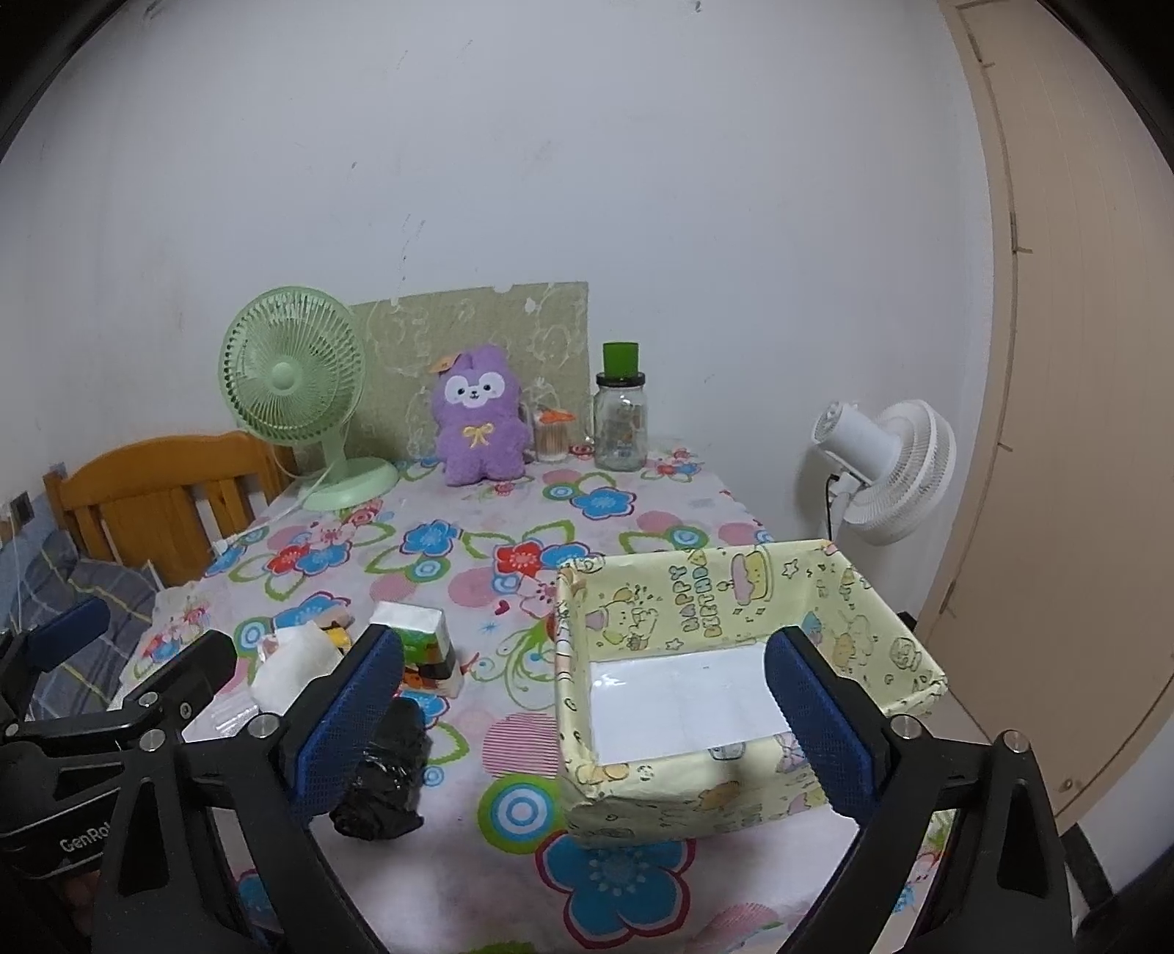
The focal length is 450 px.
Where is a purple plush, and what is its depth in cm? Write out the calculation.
Position in the image: (483, 439)
Endpoints: (436, 419), (518, 409)
Apparent size = √((518 - 436)² + (419 - 409)²) = 83 px
Real size ≈ 12.6 cm
Depth = focal length · real size / apparent size = 450 · 12.6 / 83 = 68.3 cm
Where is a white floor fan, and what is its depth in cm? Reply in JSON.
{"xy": [894, 459], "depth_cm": 67.4}
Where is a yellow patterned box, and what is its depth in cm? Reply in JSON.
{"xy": [679, 604], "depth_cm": 30.1}
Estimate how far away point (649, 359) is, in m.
0.76
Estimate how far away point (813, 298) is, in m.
0.73
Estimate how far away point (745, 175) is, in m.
0.62
